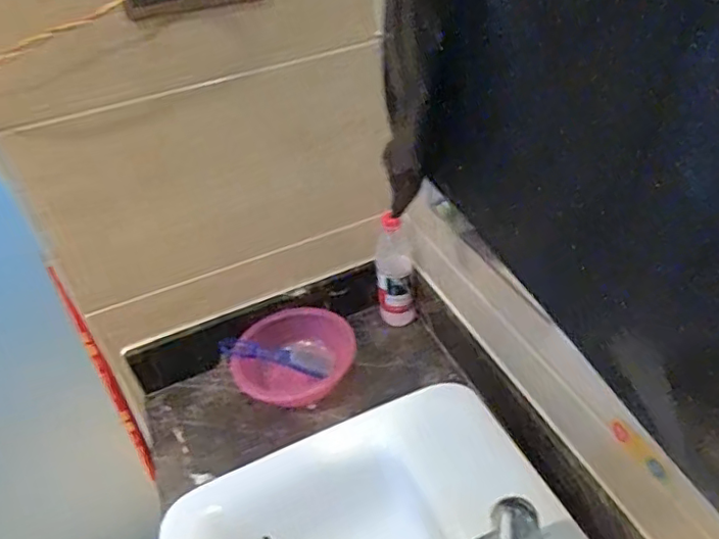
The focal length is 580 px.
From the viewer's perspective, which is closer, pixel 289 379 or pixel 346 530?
pixel 346 530

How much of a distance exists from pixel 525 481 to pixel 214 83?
0.676m

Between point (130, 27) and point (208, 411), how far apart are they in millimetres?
587

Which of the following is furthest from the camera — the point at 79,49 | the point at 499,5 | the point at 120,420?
the point at 120,420

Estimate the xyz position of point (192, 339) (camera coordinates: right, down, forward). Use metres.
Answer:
(-0.283, 0.119, 1.012)

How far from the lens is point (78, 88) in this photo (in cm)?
74.9

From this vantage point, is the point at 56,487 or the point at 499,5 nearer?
the point at 499,5

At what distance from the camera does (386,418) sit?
2.623 feet

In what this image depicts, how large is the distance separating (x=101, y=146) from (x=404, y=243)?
49.8cm

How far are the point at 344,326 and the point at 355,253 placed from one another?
5.10 inches

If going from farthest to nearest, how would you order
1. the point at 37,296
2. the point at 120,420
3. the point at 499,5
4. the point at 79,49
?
the point at 120,420, the point at 37,296, the point at 79,49, the point at 499,5

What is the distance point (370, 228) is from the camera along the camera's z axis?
101.6cm

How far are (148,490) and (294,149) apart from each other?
731 millimetres

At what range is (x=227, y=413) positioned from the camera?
38.29 inches

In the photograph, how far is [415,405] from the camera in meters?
0.802

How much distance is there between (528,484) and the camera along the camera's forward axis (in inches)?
28.98

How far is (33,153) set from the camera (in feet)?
2.586

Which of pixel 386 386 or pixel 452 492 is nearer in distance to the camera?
pixel 452 492

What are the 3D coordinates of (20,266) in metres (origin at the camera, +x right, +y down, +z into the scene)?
(-0.492, -0.004, 0.883)

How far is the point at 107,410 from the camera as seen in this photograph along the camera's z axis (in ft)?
3.439

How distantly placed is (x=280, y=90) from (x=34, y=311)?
50.8 centimetres

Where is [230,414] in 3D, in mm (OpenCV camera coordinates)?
(-210, 238, 970)

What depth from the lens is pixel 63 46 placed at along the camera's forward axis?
2.292ft
